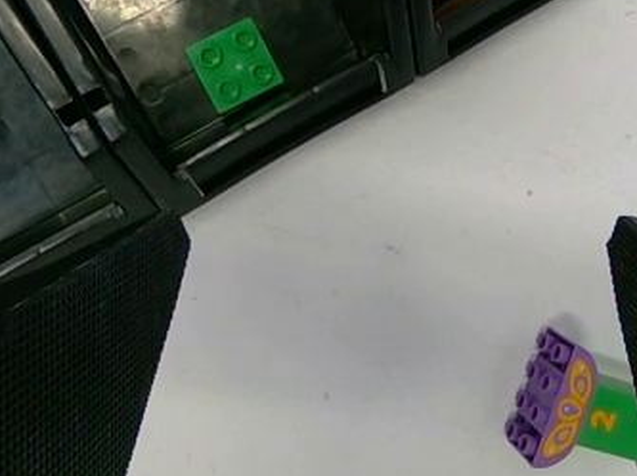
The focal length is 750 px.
Which side edge of the image is the green brick @ (232, 64) not nearer to than the green bar, right or left?
Answer:
right
From the camera's view, which side of the green bar should I push, right or left, to slide it toward the green brick @ (232, 64)?
Answer:
right
Rotate this image 180 degrees: would the green brick @ (232, 64) then appear higher than the green bar?
Answer:
no
